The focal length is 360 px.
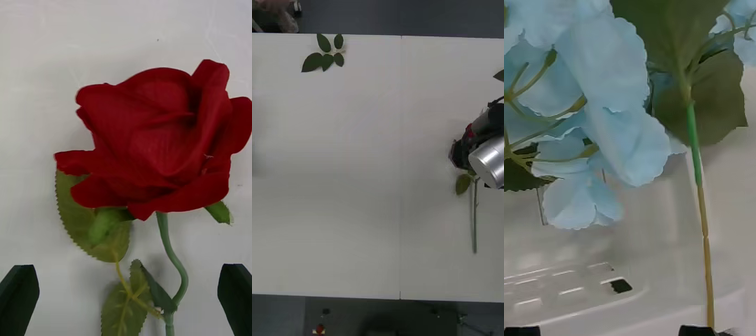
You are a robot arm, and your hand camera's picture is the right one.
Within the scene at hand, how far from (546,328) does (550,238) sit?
0.330 feet

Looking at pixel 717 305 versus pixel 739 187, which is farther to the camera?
pixel 739 187

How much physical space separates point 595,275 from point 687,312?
8.2 centimetres

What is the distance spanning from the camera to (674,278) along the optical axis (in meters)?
0.205

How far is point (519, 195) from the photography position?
0.859 ft

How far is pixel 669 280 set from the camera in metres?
0.202

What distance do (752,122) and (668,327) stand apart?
0.224 metres

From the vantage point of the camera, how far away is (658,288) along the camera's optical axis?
0.636 ft

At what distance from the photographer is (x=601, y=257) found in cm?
26.7

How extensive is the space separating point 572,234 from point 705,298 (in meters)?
0.121

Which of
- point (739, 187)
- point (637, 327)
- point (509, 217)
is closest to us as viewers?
point (637, 327)

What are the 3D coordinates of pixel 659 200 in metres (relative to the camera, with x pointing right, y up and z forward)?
(0.024, -0.026, 0.293)

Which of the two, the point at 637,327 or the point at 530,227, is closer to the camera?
the point at 637,327

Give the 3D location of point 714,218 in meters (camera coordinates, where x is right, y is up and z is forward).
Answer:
(0.072, -0.044, 0.313)

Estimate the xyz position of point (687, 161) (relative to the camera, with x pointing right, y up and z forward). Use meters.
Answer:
(0.045, 0.006, 0.285)

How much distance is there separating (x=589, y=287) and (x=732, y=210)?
157mm

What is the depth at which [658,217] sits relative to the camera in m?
0.291

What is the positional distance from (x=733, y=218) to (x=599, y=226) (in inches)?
4.80

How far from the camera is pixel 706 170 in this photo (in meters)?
0.315

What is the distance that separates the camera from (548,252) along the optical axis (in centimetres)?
26.0

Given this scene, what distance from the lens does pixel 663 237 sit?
0.289 meters

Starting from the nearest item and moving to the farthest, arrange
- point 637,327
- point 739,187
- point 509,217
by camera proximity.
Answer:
1. point 637,327
2. point 509,217
3. point 739,187
